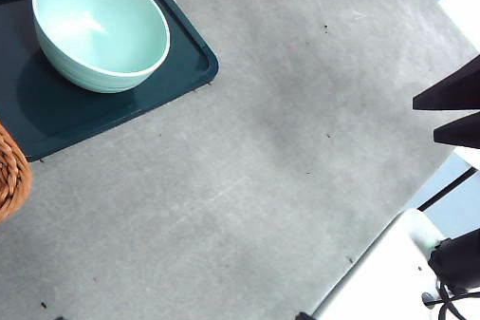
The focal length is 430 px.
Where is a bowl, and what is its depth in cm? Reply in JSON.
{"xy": [105, 42], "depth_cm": 43.1}
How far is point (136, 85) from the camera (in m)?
0.435
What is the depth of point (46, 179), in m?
0.360
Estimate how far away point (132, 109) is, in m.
0.420
